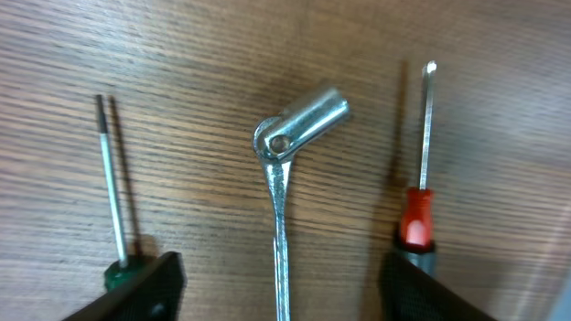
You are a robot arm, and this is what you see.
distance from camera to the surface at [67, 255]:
5 in
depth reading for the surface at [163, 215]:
5 in
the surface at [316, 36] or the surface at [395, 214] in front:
the surface at [316, 36]
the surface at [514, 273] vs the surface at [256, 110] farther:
the surface at [514, 273]
